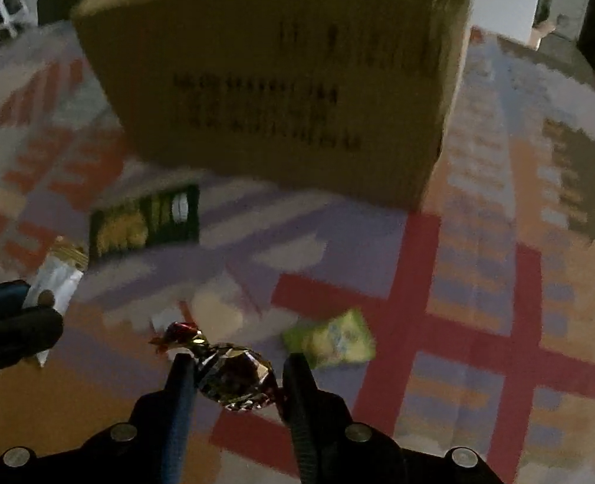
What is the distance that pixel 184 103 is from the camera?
8.50 inches

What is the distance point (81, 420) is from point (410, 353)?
0.659 feet

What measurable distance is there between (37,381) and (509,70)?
58.0cm

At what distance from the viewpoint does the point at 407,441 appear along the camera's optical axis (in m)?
0.17

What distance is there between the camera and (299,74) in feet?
0.58

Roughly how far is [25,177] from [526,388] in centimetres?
46.8

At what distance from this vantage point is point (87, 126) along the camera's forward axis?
1.101 ft

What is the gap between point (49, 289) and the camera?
116mm

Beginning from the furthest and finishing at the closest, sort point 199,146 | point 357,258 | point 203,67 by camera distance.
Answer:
point 199,146, point 357,258, point 203,67

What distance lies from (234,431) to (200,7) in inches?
8.74

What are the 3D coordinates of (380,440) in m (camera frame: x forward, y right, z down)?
(0.074, 0.021, 0.045)

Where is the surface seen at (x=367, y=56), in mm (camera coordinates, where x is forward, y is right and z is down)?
(157, 36, -88)

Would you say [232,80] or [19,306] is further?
[232,80]

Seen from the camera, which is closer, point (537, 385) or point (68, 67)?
point (537, 385)

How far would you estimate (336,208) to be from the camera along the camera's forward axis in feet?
0.83

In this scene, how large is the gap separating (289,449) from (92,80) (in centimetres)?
48.2

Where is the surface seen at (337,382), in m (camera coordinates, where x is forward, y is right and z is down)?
(0.187, 0.023, 0.076)

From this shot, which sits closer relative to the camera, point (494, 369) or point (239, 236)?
point (494, 369)

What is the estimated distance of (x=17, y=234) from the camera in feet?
0.84

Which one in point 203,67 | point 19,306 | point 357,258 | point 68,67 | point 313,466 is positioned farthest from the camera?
point 68,67

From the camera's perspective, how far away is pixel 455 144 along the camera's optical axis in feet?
0.95

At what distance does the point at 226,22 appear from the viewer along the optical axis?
0.518 ft

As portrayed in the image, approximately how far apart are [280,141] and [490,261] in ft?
0.53
